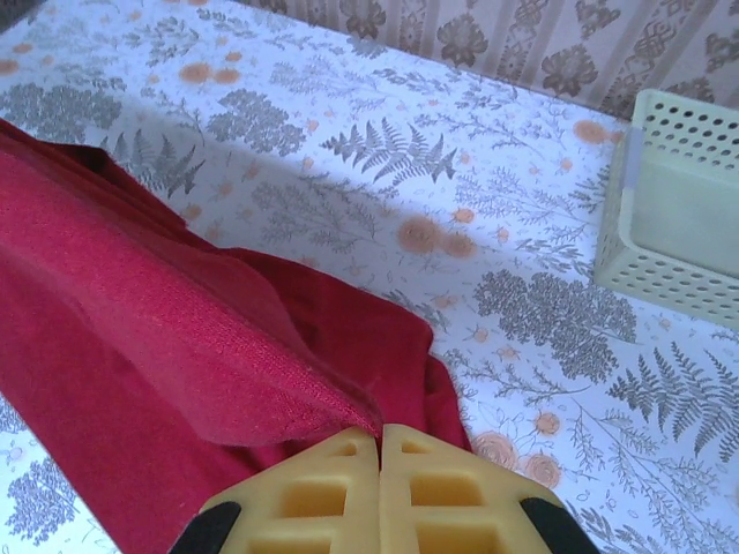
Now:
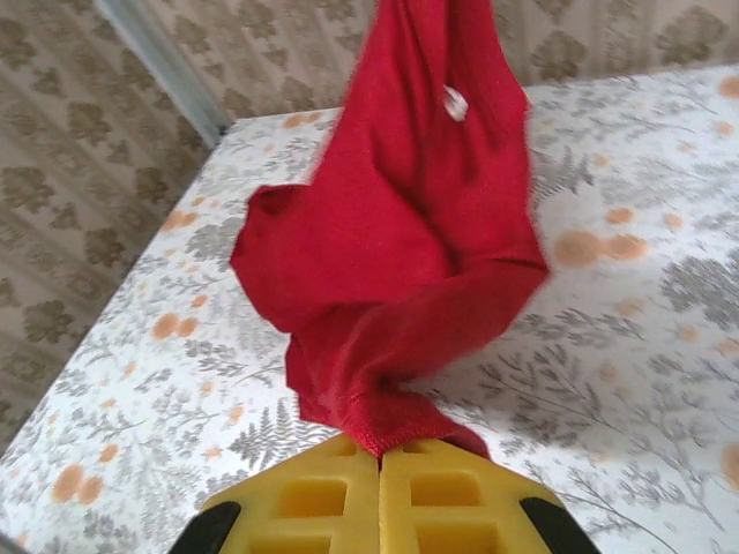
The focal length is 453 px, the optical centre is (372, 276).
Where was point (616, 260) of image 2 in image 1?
[448, 256]
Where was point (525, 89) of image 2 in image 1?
[424, 61]
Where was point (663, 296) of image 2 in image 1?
[474, 298]
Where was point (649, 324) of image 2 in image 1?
[456, 321]
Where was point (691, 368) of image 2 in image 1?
[474, 366]
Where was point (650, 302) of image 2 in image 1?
[462, 302]
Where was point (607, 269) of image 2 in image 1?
[438, 262]
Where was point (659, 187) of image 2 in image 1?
[503, 200]
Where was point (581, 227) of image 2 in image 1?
[429, 217]
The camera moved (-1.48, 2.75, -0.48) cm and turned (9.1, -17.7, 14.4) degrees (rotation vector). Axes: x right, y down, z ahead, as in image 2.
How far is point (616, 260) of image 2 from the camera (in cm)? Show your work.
Same point in image 1: (448, 256)
Lens distortion: small
With the camera's turn undone = (448, 256) rotated by (-9.1, 17.7, -14.4) degrees = (605, 290)
Disparity in y = 290 - 260 = 30 px
Pixels from centre = 290 - 276 = 14 px
Depth = (focal length · move down - pixels from centre · move ahead) / disparity = (453 · 2.75 - 14 · (-0.48)) / 30 = (1245.75 - (-6.72)) / 30 = 1252.47 / 30 = 41.7 cm
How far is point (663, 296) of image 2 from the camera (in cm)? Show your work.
Same point in image 1: (474, 298)
Lens distortion: small
With the camera's turn undone = (474, 298) rotated by (-9.1, 17.7, -14.4) degrees = (652, 329)
Disparity in y = 329 - 296 = 33 px
Pixels from centre = 329 - 276 = 53 px
Depth = (focal length · move down - pixels from centre · move ahead) / disparity = (453 · 2.75 - 53 · (-0.48)) / 33 = (1245.75 - (-25.44)) / 33 = 1271.19 / 33 = 38.5 cm
